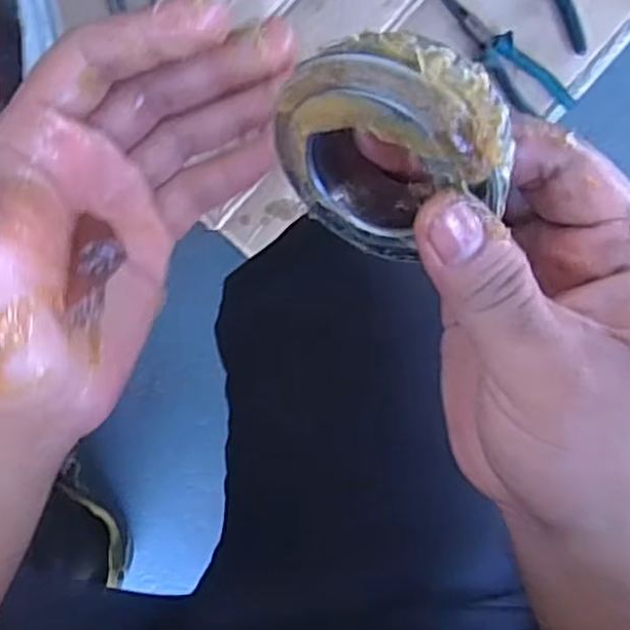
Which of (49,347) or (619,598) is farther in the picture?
(619,598)

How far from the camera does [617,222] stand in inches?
8.45

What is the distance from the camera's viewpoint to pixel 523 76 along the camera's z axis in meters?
0.77

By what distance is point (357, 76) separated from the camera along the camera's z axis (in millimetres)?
188

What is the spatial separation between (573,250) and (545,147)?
32 millimetres

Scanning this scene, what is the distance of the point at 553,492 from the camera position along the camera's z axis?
0.22 meters

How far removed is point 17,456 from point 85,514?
0.43 meters

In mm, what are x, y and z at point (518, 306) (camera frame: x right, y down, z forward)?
(52, -2, 197)

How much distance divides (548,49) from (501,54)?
5.3 cm

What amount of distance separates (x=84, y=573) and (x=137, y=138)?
0.46 m

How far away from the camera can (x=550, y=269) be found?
227mm

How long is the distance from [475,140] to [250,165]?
0.10 metres

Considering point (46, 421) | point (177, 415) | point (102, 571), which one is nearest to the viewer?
point (46, 421)

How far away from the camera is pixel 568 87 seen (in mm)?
782

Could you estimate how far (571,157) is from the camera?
21.3cm

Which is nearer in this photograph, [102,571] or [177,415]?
[102,571]

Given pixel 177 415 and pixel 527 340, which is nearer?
pixel 527 340

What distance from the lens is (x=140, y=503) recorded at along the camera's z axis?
0.72 m

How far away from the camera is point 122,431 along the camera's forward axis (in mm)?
712

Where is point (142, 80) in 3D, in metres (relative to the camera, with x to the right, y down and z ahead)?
(-0.059, -0.079, 0.235)

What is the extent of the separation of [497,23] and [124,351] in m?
0.66

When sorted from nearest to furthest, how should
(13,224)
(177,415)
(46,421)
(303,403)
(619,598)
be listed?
(13,224) → (46,421) → (619,598) → (303,403) → (177,415)

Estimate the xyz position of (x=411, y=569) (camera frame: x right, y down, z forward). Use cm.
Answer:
(5.6, 15.3, 44.0)
